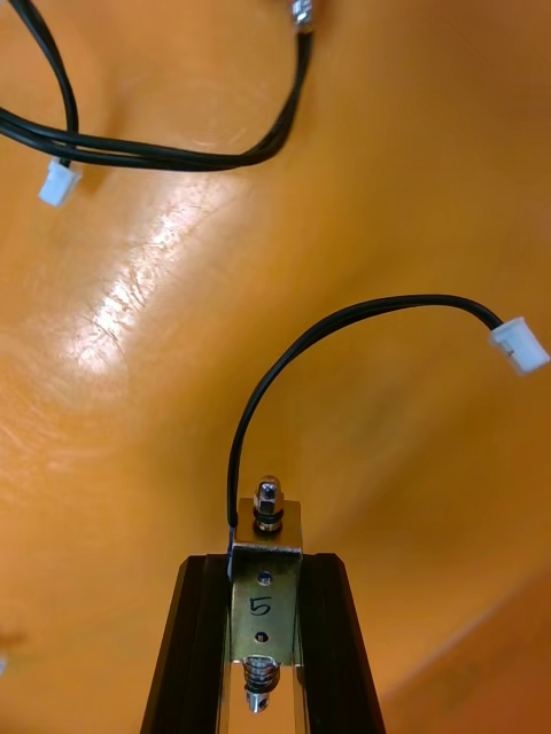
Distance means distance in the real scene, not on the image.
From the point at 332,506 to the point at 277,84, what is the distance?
0.326 ft

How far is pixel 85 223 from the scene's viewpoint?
98mm

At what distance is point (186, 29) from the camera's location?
8.5cm

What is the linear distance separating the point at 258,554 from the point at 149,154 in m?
0.076

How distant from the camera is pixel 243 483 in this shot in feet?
0.389

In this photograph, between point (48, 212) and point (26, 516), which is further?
point (26, 516)

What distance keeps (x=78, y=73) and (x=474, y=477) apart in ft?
0.420

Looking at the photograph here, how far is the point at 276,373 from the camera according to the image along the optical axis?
10.7 cm

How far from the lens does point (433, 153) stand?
90 mm

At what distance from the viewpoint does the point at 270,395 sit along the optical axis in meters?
0.110

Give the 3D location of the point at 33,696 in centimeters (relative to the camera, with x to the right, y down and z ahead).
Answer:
(-7.8, 11.6, 15.1)

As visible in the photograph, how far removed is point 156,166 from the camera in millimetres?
67

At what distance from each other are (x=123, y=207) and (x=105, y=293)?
0.020 m

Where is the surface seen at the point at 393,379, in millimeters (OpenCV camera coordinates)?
(30, 5, 106)

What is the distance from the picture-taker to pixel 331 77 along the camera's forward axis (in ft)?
0.284

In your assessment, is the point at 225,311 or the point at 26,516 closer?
the point at 225,311
